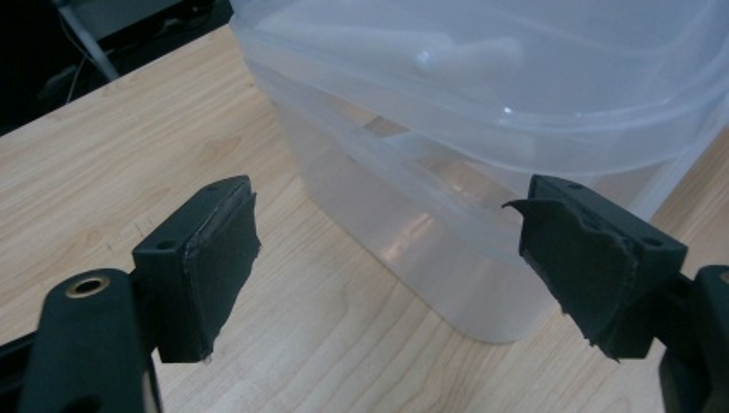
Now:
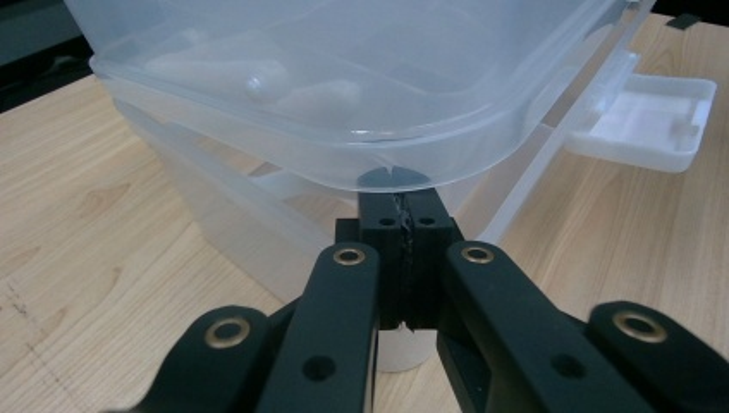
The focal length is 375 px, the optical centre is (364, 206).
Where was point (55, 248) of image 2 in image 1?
[182, 190]
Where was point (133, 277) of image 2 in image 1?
hidden
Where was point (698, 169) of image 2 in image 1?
out of view
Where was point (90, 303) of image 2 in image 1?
hidden
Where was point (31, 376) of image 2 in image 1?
hidden
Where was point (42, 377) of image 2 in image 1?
hidden
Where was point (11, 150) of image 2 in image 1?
[145, 102]
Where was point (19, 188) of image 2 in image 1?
[152, 136]
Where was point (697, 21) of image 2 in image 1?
out of view
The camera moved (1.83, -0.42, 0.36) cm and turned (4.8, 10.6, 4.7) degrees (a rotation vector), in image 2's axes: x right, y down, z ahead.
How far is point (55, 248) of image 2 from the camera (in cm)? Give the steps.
Same point in image 1: (182, 190)
Lens distortion: small
Without the rotation = (182, 190) rotated by (-4.8, -10.6, -4.7) degrees = (87, 241)
Parallax in x = 87 − 55 = 32 px
Pixels from centre = 87 − 364 = -277 px
Depth = (focal length × move right − pixels from centre × move ahead) ÷ parallax = (375 × 1.83 − (-277) × 0.36) ÷ 32 = (686.25 − (-99.72)) ÷ 32 = 785.97 ÷ 32 = 24.6 cm
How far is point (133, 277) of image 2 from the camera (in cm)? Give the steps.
Same point in image 1: hidden, so can't triangulate
Depth ≈ 22.4 cm
